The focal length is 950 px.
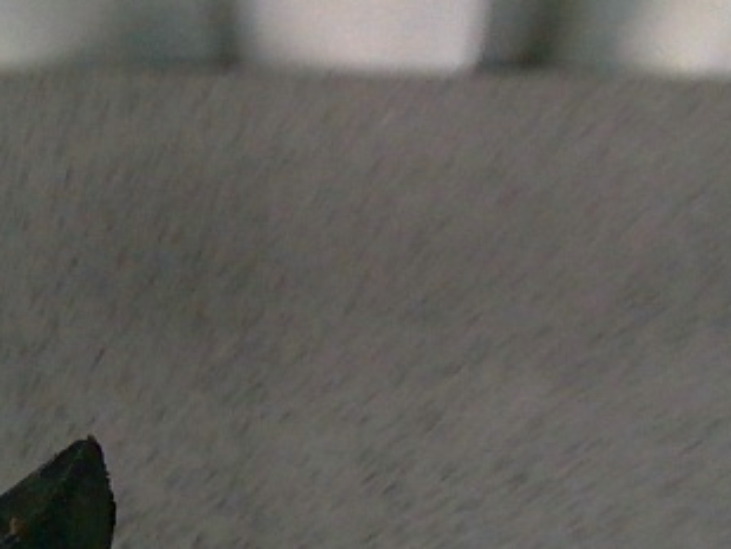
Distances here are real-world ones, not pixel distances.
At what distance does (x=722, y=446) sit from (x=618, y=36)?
0.181 metres

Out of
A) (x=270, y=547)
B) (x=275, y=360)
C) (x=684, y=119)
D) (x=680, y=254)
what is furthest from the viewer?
(x=684, y=119)

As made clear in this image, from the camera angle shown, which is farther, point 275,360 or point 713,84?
point 713,84

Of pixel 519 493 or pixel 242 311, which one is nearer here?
pixel 519 493

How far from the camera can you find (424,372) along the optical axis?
329 mm

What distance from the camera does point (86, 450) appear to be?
0.321 feet

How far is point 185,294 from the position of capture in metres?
0.338

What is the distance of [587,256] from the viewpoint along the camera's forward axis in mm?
354

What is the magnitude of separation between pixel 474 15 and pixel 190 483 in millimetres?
193

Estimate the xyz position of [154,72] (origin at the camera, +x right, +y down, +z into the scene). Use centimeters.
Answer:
(-8.6, -8.3, 38.9)

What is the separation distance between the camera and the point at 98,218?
35.1 cm

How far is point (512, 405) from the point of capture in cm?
32.5

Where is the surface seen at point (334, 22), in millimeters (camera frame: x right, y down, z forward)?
(-11, -94, 350)

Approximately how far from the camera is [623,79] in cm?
39.8

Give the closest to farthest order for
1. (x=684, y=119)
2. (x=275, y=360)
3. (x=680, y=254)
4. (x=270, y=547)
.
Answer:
(x=270, y=547) → (x=275, y=360) → (x=680, y=254) → (x=684, y=119)

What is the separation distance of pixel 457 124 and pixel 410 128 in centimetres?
2.0

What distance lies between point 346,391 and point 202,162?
0.109 meters

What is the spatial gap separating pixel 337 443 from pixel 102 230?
4.63 inches

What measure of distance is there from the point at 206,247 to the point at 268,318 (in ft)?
0.121

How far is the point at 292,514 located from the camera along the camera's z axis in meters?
0.303

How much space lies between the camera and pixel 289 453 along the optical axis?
1.027ft

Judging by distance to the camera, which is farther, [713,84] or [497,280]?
[713,84]

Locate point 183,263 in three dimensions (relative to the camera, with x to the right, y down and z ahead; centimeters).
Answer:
(-6.6, -0.4, 34.4)
